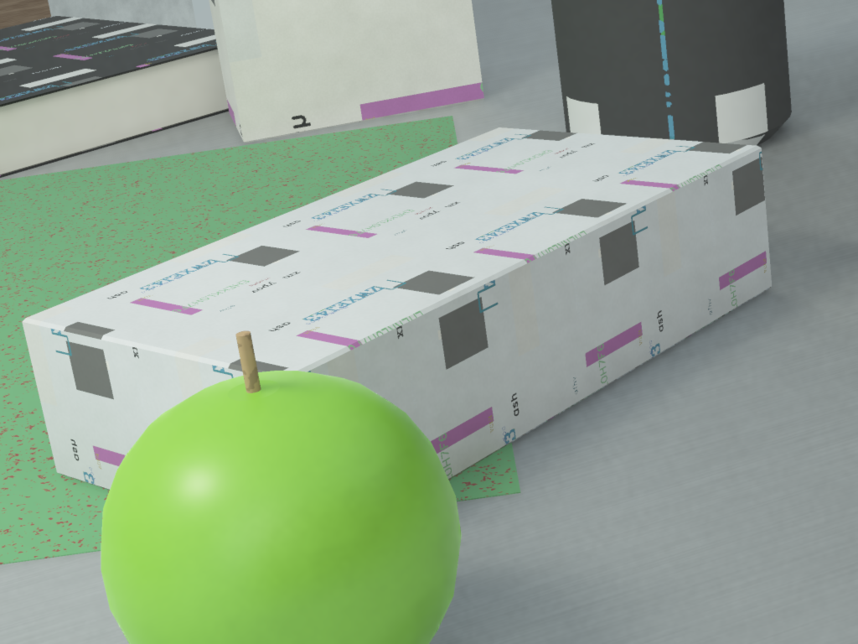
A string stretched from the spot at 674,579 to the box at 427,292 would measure 3.5 in.
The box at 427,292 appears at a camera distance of 14.7 in.
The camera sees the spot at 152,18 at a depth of 230.4 in.
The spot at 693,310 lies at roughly 17.2 in from the camera.
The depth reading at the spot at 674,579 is 12.6 in.
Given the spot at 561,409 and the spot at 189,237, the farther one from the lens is the spot at 189,237.
